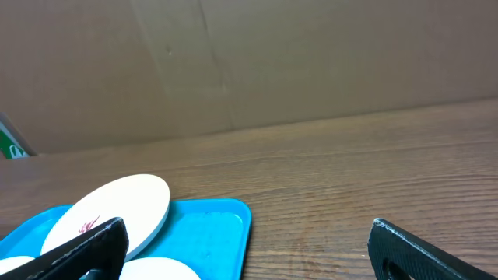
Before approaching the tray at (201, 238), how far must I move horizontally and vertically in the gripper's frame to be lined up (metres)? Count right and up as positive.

[-0.063, -0.194]

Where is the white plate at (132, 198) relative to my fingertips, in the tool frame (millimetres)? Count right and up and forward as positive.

[-198, -202, 278]

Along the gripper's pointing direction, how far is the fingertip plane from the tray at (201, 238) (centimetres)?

18.4

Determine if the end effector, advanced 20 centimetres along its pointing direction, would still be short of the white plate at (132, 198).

Yep.

